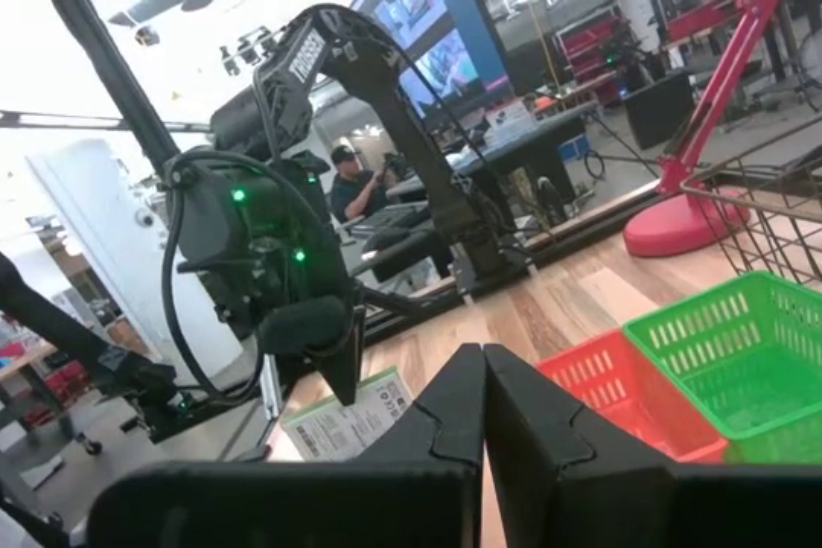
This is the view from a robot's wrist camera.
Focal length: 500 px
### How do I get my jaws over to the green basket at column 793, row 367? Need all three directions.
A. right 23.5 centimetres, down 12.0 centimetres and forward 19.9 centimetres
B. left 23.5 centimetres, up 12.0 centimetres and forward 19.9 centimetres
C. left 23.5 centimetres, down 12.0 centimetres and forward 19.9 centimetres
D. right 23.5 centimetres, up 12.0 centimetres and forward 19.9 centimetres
A

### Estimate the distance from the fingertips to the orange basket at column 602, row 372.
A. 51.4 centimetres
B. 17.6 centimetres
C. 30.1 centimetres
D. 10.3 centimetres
C

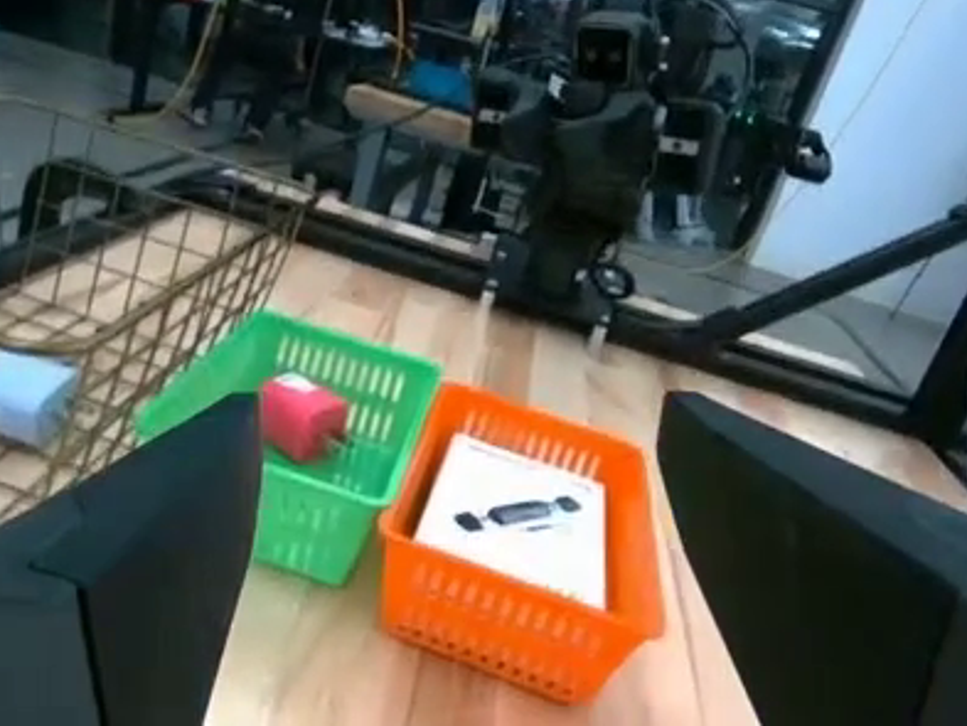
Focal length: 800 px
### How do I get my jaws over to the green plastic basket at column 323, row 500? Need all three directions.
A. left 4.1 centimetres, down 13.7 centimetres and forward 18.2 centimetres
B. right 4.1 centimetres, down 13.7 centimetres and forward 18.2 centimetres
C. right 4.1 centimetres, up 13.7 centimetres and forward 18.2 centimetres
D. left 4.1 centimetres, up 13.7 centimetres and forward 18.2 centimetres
A

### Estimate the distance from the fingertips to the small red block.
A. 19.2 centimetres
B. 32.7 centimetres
B

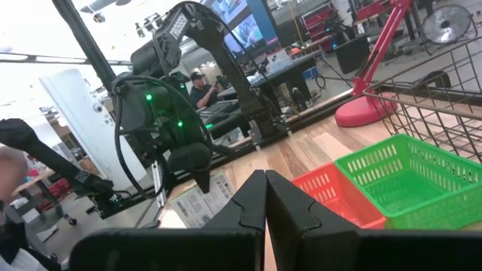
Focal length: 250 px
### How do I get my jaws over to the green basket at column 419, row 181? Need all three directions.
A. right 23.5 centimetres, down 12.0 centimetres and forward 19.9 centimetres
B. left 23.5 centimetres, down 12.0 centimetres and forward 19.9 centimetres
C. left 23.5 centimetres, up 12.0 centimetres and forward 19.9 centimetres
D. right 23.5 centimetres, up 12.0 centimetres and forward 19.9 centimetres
A

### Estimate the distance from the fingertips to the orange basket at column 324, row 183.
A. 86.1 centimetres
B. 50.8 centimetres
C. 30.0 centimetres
C

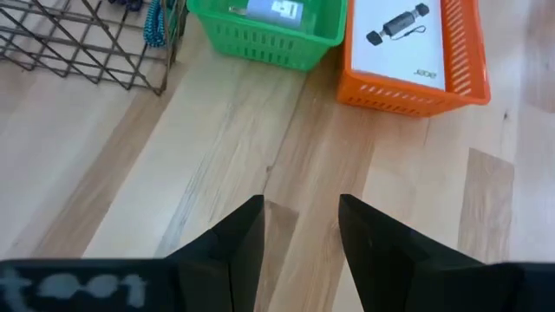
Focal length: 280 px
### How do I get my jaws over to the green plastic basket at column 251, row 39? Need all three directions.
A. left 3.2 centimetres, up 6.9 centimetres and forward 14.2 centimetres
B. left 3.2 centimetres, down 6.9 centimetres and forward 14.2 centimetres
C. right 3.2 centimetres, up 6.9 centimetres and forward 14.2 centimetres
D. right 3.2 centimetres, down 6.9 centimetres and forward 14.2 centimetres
A

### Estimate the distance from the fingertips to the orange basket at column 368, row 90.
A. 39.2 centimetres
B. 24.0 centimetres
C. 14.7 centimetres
C

